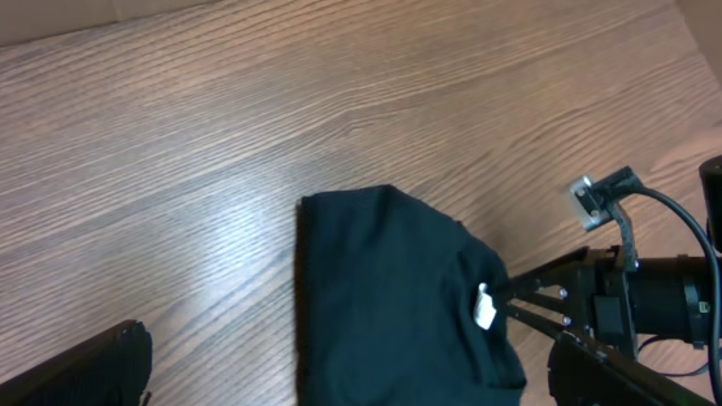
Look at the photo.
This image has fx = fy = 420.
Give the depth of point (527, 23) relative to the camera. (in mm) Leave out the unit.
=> 572
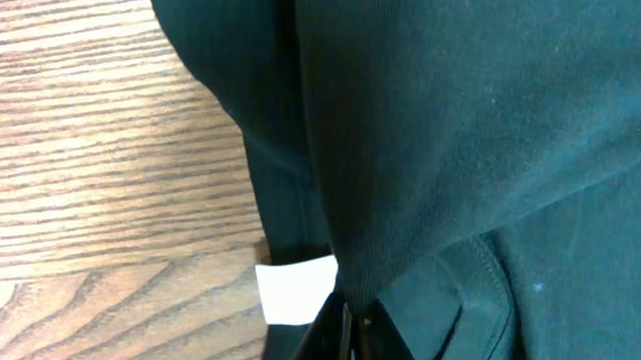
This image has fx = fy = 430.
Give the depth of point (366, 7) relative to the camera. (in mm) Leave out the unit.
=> 153
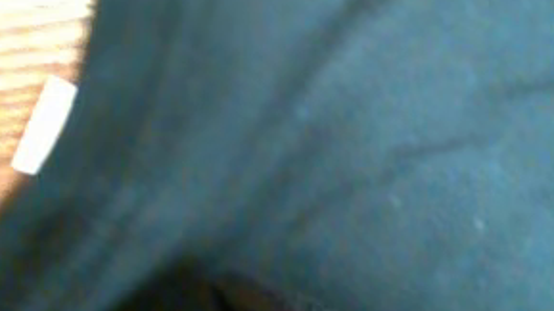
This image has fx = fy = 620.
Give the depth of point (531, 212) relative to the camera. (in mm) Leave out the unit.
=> 192
